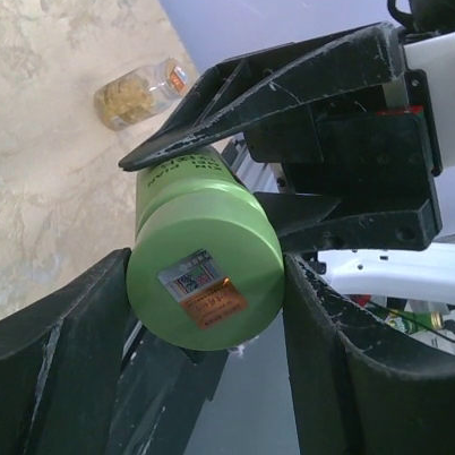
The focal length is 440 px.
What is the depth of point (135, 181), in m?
0.486
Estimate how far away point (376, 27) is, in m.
0.162
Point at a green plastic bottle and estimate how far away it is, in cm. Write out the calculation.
Location: (206, 258)
Edges: (126, 275), (274, 231)
Size in the image = sqrt((274 - 126)**2 + (275 - 231)**2) = 154 px
True size ~ 4.6 cm
Distance from the camera = focal length * true size / size in the image = 440 * 4.6 / 154 = 13.1 cm
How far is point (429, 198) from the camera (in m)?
0.194
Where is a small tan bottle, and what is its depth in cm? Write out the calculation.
Location: (146, 91)
Edges: (98, 115), (184, 72)
Size in the image = sqrt((184 - 98)**2 + (115 - 72)**2) = 96 px
True size ~ 10.2 cm
Distance from the camera = focal length * true size / size in the image = 440 * 10.2 / 96 = 46.8 cm
